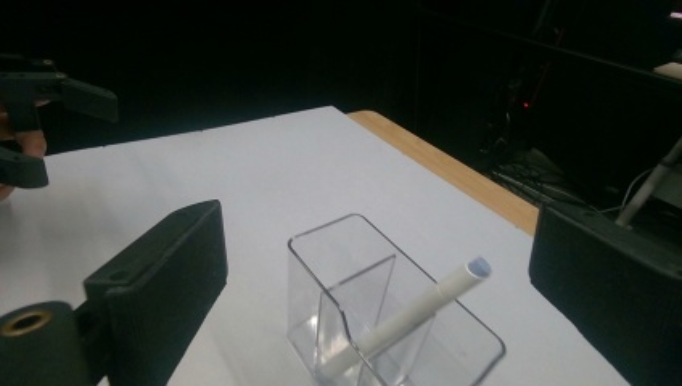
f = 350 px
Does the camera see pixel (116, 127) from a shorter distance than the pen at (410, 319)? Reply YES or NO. NO.
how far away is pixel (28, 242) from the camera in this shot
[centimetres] 32.7 cm.
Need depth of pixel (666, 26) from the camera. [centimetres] 138.5 cm.
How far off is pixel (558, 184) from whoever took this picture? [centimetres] 191.7 cm.
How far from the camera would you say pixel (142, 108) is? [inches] 22.4 in.
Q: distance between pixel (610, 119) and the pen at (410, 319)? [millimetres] 1881 mm.
